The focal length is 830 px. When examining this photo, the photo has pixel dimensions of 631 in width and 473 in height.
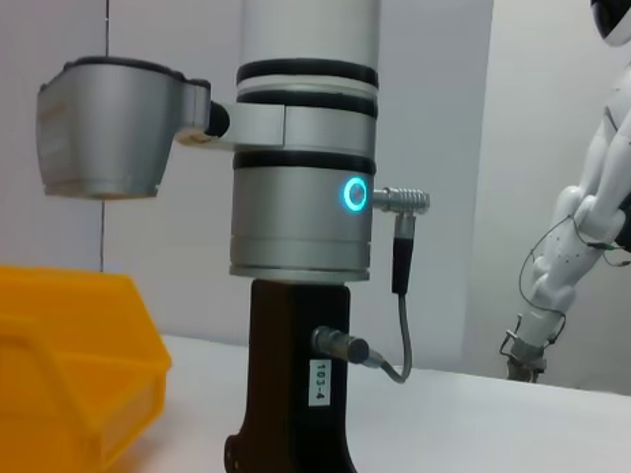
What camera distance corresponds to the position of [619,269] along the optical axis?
245.5cm

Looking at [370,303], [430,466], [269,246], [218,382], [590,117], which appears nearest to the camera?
[269,246]

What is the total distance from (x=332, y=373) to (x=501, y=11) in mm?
2281

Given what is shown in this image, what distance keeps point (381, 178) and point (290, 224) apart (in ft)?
1.719

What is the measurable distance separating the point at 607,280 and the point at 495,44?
2.511ft

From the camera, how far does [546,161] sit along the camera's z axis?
8.132 feet

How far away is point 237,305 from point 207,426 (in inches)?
10.21

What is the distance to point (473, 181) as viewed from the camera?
823mm

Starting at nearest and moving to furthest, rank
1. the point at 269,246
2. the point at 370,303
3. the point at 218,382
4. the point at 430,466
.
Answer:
the point at 269,246 < the point at 430,466 < the point at 218,382 < the point at 370,303

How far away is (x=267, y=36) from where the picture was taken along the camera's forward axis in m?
0.330

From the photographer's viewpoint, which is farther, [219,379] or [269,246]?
[219,379]

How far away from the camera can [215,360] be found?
82.4 cm

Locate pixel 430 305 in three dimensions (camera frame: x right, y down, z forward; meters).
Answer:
(0.116, 0.070, 0.846)

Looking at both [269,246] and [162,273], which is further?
[162,273]

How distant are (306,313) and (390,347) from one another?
0.541 meters

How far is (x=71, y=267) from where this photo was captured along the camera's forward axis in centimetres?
87.3

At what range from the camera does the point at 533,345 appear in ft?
6.631

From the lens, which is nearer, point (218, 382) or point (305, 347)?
point (305, 347)

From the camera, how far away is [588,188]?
2.111 metres

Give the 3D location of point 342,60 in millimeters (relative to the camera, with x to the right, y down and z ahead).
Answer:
(10, -70, 329)

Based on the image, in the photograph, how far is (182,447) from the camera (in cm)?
60.0

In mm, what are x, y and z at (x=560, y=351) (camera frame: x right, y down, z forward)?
(731, 343, 2512)

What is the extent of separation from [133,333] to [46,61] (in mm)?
367
